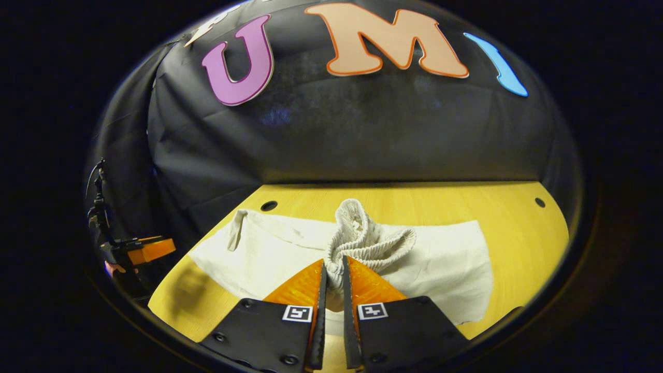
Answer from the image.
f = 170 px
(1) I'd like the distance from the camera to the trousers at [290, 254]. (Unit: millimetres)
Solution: 286 millimetres
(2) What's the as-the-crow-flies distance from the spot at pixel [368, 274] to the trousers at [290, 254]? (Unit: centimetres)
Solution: 21.7 centimetres
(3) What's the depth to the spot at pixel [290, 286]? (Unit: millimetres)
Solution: 91 millimetres
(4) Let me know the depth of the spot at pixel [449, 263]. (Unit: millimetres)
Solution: 185 millimetres
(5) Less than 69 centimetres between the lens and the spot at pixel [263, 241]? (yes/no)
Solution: yes
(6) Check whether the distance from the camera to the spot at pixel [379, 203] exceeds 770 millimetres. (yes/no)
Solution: no
